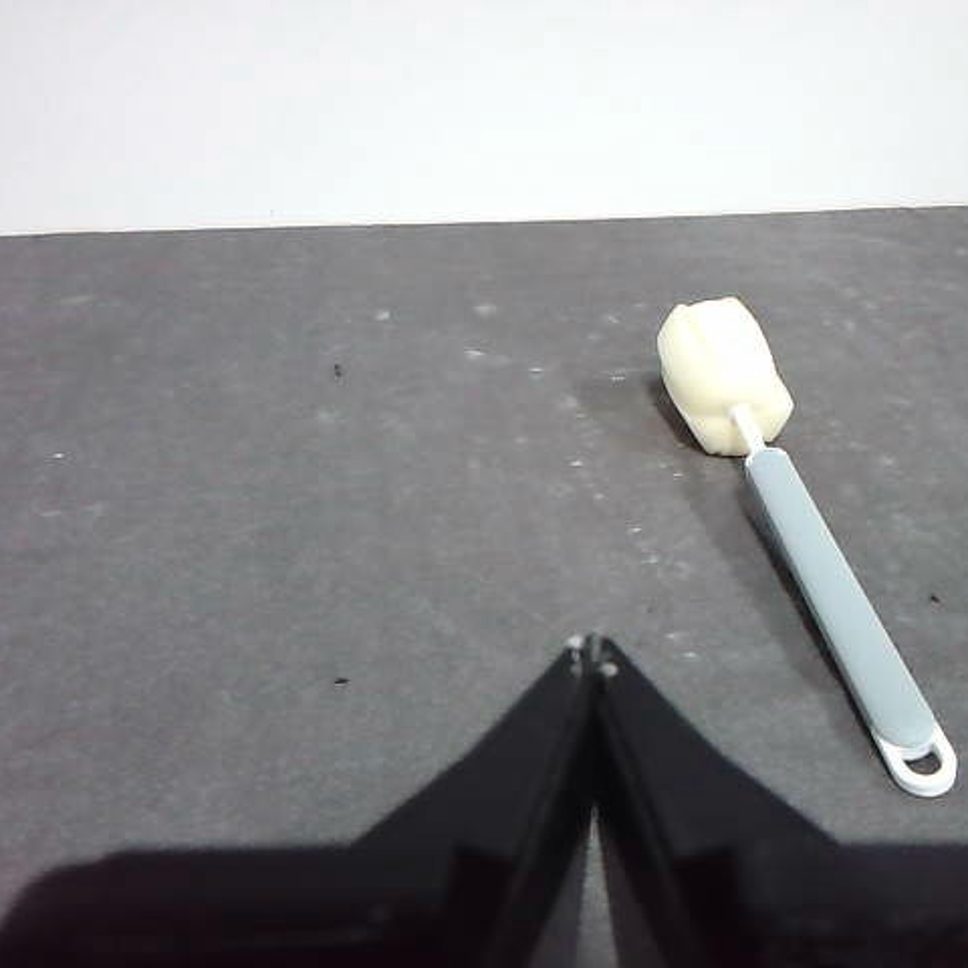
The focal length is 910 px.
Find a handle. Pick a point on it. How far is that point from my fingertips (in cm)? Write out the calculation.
Where the fingertips would meet: at (599, 705), depth ≈ 12.3 cm
Handle: at (906, 731), depth ≈ 27.8 cm
Ahead = object depth - fingertip depth = 27.8 - 12.3 = 15.5 cm
Right of the fingertips ≈ 9.4 cm
Down from the fingertips ≈ 4.5 cm
Straight-line distance = sqrt(ahead^2 + right^2 + down^2) = sqrt(15.5^2 + 9.4^2 + 4.5^2) = 18.7 cm
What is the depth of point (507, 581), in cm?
34.7
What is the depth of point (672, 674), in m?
0.308
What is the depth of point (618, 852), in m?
0.101
